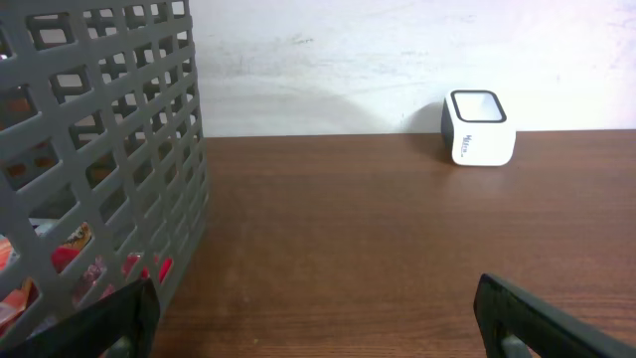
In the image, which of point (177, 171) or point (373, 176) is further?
point (373, 176)

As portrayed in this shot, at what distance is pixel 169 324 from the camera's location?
27.7 cm

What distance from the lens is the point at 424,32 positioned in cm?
53.8

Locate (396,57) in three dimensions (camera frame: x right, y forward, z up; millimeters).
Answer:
(132, 560, 213)

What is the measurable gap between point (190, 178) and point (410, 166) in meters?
0.33

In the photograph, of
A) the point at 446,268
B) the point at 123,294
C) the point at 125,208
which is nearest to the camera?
the point at 123,294

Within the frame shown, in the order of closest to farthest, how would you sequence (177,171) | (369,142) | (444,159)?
(177,171)
(444,159)
(369,142)

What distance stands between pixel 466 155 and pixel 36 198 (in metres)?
0.50

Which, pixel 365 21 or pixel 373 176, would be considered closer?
pixel 373 176

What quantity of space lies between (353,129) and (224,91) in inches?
9.96

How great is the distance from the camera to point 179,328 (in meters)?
0.27

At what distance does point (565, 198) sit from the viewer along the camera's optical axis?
418 millimetres

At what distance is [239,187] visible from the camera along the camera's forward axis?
1.538 feet

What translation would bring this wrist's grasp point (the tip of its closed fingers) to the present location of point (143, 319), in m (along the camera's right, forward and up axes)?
(-0.048, -0.007, -0.005)

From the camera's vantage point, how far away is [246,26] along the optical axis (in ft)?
1.77

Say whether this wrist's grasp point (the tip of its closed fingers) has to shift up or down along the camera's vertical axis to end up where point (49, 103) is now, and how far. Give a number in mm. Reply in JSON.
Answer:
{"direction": "up", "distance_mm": 65}

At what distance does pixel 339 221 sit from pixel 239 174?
0.19 m

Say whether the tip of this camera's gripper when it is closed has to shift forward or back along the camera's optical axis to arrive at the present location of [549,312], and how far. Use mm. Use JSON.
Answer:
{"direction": "back", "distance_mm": 24}

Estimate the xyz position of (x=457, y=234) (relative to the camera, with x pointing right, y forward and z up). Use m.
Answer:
(0.157, 0.367, -0.062)

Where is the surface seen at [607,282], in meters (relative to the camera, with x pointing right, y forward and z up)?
(0.271, 0.301, -0.097)

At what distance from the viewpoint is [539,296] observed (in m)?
0.29

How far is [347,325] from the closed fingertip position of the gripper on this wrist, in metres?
0.20

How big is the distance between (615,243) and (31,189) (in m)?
0.49

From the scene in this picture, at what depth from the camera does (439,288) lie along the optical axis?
0.989 feet

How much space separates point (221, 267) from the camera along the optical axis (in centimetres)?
33.4

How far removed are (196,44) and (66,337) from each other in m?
0.58

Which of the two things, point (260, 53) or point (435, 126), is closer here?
point (260, 53)
